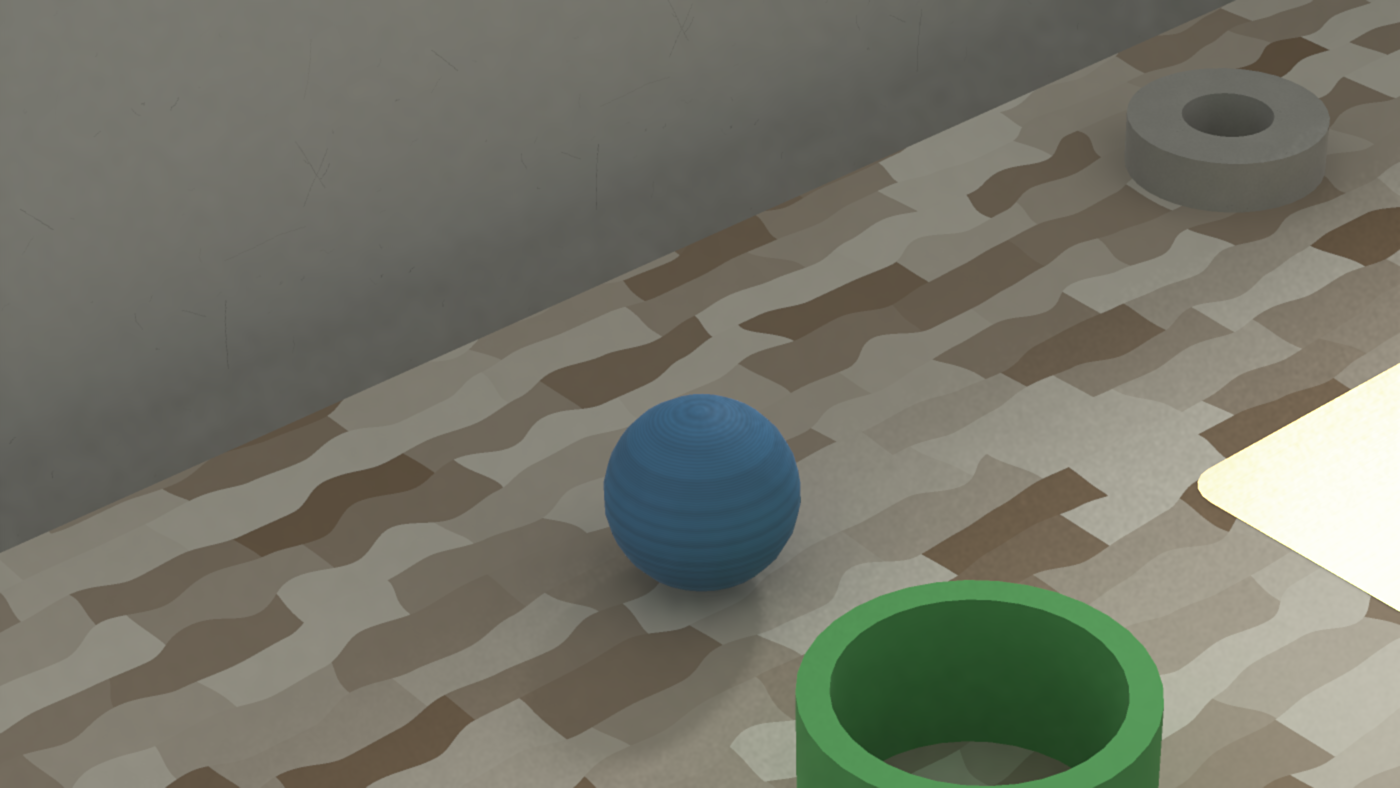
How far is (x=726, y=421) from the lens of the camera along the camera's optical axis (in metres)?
0.929

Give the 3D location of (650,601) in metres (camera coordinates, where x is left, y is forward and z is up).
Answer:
(0.014, 0.952, -0.060)

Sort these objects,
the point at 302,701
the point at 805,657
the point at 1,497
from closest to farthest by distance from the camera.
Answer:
1. the point at 805,657
2. the point at 302,701
3. the point at 1,497

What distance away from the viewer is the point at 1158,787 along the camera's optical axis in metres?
0.844

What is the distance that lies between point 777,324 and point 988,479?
11.0cm

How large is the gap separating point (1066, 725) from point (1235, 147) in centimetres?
31.5

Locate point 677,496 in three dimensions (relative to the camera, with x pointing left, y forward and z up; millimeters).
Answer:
(6, 920, -29)

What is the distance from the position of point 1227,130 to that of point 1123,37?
0.169 meters

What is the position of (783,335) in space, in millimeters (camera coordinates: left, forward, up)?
(-27, 1071, 19)

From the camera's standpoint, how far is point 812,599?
951 millimetres

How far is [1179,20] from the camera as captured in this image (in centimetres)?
134.9

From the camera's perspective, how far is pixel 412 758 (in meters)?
0.895

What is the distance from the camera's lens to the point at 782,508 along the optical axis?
3.056 ft

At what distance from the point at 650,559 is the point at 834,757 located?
0.132 m

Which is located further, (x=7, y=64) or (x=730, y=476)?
(x=7, y=64)

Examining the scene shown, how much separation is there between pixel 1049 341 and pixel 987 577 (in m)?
0.130

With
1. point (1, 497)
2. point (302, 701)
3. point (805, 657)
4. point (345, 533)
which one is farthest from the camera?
point (1, 497)

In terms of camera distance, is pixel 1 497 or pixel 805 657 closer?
pixel 805 657

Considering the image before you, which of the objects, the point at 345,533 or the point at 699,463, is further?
the point at 345,533

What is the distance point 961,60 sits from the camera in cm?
127.0

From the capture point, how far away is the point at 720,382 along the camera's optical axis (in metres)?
1.048

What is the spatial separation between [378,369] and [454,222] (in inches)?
2.25

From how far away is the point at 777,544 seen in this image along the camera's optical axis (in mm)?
936
